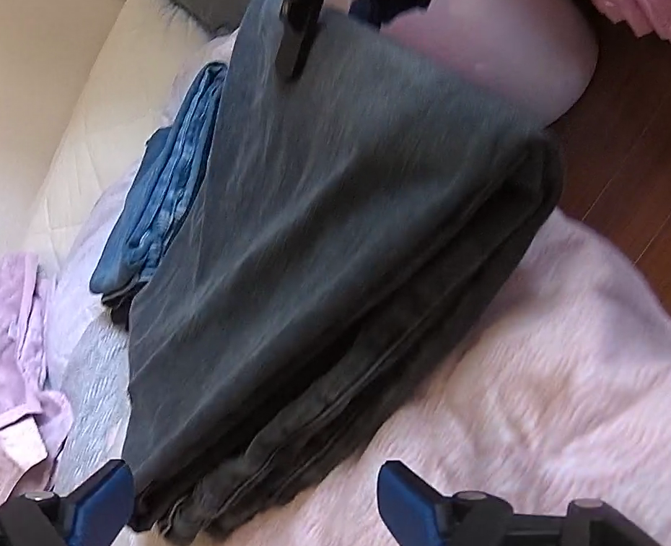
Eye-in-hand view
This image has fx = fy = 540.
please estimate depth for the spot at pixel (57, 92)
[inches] ~40.1 in
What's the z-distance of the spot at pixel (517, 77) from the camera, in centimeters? ~84.8 cm
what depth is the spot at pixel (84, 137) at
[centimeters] ~98.3 cm
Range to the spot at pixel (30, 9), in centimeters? ~91.6 cm
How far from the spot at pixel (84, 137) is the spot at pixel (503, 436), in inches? ~41.4 in
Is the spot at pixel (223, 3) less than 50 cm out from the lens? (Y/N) N
